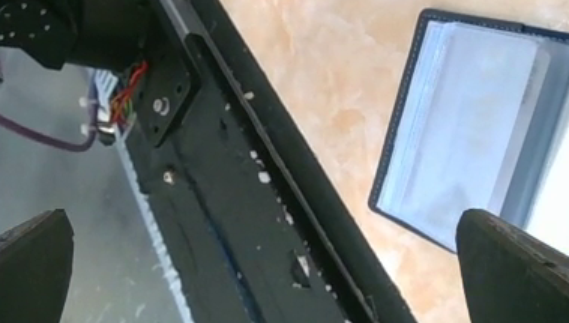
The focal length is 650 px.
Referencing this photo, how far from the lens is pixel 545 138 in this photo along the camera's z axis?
25.5cm

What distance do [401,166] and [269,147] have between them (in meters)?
0.12

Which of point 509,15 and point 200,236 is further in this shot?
point 200,236

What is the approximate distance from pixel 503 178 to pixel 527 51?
0.05m

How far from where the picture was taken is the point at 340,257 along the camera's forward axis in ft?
1.17

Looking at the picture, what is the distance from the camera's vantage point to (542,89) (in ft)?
0.84

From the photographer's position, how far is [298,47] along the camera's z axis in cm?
38.8

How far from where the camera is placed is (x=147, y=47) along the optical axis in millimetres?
507

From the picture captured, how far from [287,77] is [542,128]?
0.18 m

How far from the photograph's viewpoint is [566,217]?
243mm

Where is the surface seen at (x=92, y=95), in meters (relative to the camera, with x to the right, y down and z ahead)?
(-0.176, -0.061, 0.590)

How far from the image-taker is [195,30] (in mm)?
483

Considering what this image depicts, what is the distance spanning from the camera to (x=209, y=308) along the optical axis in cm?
42.9

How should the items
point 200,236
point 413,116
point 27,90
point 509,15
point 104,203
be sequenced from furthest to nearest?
1. point 27,90
2. point 104,203
3. point 200,236
4. point 413,116
5. point 509,15

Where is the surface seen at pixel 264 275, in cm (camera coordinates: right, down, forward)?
(-1.2, 6.9, 39.6)

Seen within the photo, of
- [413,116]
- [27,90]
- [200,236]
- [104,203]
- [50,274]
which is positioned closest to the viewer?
[50,274]

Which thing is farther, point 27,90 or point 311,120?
point 27,90

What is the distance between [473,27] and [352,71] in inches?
3.38

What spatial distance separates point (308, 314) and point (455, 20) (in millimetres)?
177

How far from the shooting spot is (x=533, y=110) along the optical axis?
0.843 feet

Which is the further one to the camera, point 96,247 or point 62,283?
point 96,247

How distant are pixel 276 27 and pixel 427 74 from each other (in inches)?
5.20

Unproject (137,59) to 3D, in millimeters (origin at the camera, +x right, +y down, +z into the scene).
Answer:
(-116, -81, 509)
